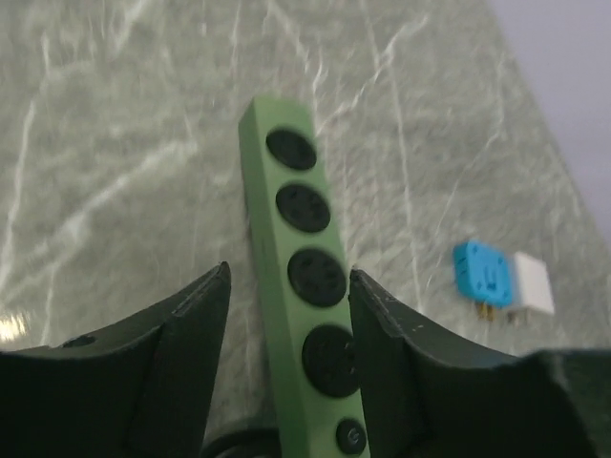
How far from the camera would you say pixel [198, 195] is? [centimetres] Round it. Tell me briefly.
Maybe 24 cm.
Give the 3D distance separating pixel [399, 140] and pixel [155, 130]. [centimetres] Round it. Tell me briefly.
Approximately 24 cm.
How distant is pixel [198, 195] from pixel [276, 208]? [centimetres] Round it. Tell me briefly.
Somewhere around 6 cm.
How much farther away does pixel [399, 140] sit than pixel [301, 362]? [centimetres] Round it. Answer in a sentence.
Pixel [399, 140] is 20 cm farther back.
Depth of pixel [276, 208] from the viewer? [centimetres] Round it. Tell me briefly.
Approximately 22 cm.
